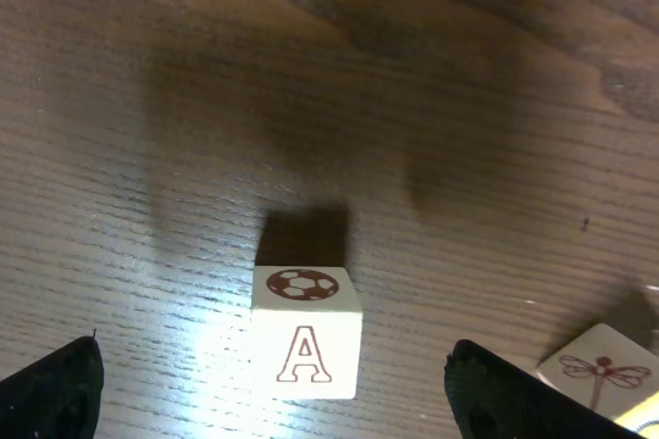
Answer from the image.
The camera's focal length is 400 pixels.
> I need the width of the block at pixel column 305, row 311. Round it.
about 0.03 m
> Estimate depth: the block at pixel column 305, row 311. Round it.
about 0.10 m
